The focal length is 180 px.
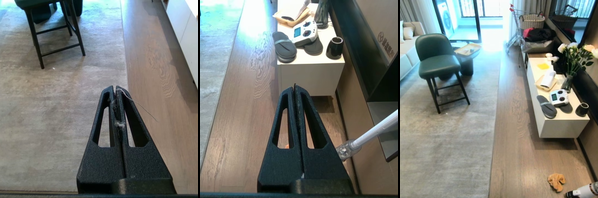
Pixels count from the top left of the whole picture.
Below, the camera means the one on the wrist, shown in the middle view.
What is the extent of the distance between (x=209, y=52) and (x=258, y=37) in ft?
1.705

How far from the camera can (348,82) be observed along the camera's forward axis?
113.5 centimetres

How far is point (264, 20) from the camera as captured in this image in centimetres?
200.6

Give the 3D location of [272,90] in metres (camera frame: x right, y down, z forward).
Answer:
(-0.220, -0.071, 1.386)

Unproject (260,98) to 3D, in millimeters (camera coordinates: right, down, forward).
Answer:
(-300, -5, 1330)

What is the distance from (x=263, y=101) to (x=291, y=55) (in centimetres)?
48.1

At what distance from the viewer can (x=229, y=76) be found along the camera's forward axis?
1.442m

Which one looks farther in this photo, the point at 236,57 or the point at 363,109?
the point at 236,57

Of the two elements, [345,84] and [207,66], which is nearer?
[345,84]

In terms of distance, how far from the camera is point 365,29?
925mm

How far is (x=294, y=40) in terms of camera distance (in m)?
1.061

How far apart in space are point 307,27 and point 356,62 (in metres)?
0.353

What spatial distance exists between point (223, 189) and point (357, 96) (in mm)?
915

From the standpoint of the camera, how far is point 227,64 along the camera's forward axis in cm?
153.3

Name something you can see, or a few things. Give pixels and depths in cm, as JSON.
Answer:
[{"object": "floor", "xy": [245, 115], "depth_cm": 122.9}]

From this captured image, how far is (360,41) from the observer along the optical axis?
38.29 inches

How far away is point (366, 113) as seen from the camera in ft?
2.960
